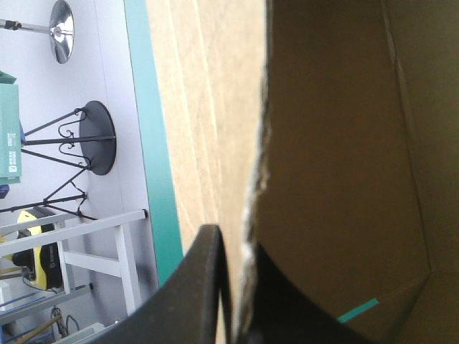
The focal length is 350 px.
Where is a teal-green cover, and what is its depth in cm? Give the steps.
Location: (10, 125)
Endpoints: (10, 76), (10, 183)
Span in pixels = 183 − 76 = 107 px
True span ≈ 45.6 cm
Depth = focal length × true span ÷ span in pixels = 350 × 45.6 ÷ 107 = 149.2 cm
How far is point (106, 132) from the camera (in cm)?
186.4
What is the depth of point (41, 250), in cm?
211.9
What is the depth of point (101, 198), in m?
1.989
